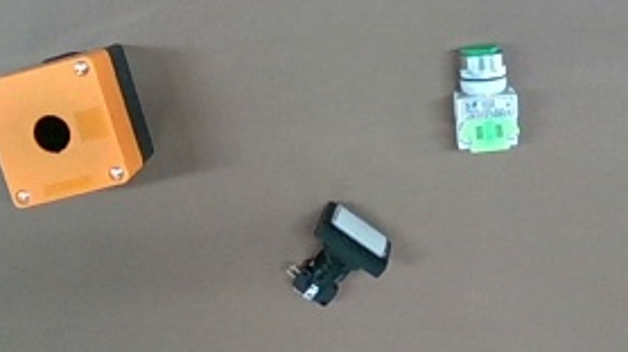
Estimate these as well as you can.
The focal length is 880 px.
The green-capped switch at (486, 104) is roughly 4 cm across.
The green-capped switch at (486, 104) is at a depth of 53 cm.
